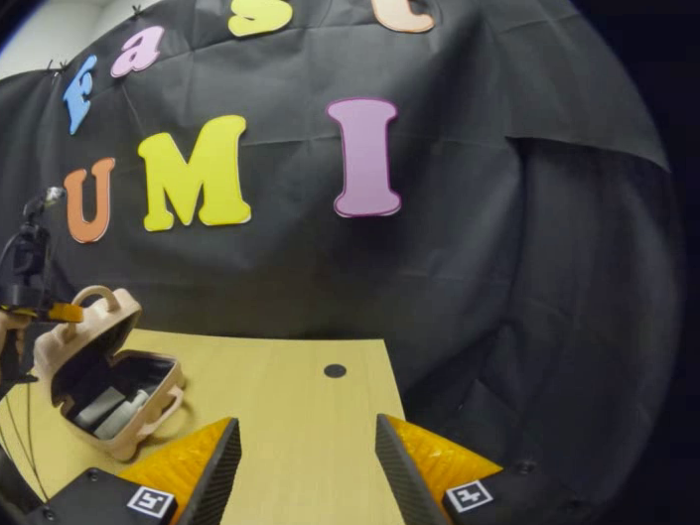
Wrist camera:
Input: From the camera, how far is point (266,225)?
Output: 0.72 m, roughly.
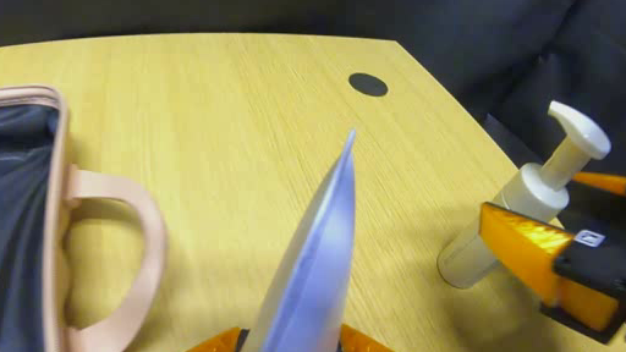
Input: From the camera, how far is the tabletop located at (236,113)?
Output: 0.40 m, roughly.
